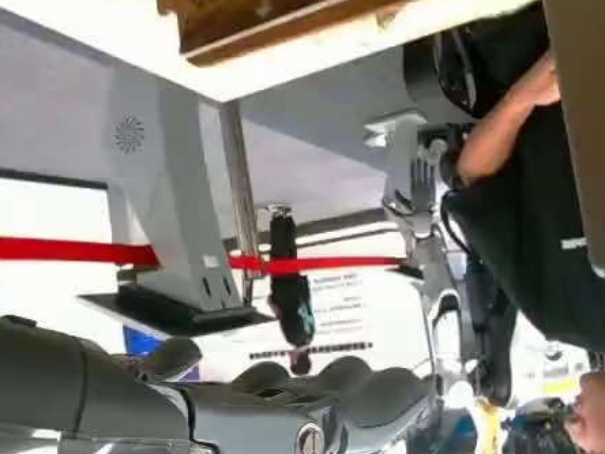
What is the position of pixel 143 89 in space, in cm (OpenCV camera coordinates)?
(-40.7, -35.1, 148.1)

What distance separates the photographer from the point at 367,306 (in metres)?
6.902

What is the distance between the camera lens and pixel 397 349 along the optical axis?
22.352 ft

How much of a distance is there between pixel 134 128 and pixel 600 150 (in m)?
1.381

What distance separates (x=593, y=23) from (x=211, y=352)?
23.487 ft

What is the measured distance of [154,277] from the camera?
56.44 inches

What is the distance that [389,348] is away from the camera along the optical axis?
6.834 metres

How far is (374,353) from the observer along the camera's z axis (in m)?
6.874

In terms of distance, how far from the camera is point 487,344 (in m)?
1.985

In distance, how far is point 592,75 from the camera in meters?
0.247

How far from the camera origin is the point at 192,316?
135.6 cm

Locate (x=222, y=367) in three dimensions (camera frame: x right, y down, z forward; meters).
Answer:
(-0.973, 1.695, 7.073)

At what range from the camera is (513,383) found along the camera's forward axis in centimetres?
192.2

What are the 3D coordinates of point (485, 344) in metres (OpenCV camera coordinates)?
(0.600, 0.387, 1.985)
